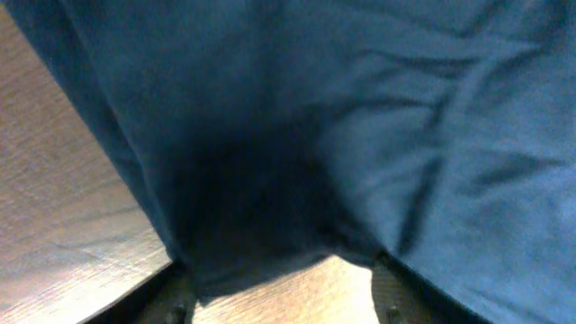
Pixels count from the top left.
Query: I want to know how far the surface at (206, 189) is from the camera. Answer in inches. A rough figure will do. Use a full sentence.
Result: Relative to the camera, the surface at (206, 189) sits at a depth of 4in.
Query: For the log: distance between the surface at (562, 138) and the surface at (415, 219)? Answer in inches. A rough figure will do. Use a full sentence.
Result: The distance separating the surface at (562, 138) and the surface at (415, 219) is roughly 2in.
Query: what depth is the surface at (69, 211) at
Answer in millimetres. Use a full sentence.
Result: Seen from the camera, the surface at (69, 211) lies at a depth of 106mm.
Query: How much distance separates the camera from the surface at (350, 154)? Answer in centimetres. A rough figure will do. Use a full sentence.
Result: Measured from the camera, the surface at (350, 154) is 10cm away.
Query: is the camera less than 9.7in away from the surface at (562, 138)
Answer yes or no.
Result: yes
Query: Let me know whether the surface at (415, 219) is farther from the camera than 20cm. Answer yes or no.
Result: no
